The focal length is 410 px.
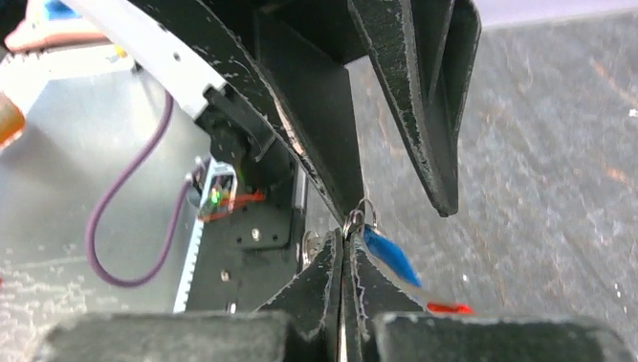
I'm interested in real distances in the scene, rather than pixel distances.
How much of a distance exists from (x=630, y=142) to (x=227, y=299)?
0.462 m

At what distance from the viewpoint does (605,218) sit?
1.262 feet

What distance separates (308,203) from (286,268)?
8.2 centimetres

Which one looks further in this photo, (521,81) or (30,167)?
(30,167)

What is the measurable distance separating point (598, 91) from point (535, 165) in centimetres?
14.2

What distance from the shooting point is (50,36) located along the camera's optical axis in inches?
30.84

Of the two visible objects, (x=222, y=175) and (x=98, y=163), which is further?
(x=98, y=163)

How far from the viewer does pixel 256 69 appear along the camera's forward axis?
0.145 metres

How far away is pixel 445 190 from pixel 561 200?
0.337m

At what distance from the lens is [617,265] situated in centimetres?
35.6

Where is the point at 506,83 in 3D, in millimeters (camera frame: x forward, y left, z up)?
(515, -240, 124)

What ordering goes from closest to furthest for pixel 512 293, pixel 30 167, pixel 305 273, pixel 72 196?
pixel 305 273 → pixel 512 293 → pixel 72 196 → pixel 30 167

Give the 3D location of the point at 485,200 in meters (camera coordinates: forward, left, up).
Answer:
(0.425, -0.176, -0.021)

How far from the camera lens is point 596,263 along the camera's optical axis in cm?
36.2

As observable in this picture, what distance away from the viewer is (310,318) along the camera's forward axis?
7.4cm

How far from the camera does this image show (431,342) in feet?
0.104

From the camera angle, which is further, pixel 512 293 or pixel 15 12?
pixel 15 12

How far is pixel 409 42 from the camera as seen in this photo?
4.73 inches

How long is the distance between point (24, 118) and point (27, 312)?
0.326 meters

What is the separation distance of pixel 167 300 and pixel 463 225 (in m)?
0.314

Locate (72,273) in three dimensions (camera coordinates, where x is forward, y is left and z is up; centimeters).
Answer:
(47.9, 27.6, -10.4)

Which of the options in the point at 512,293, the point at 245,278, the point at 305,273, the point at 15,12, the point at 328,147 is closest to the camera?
the point at 305,273

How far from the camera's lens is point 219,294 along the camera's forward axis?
1.384ft
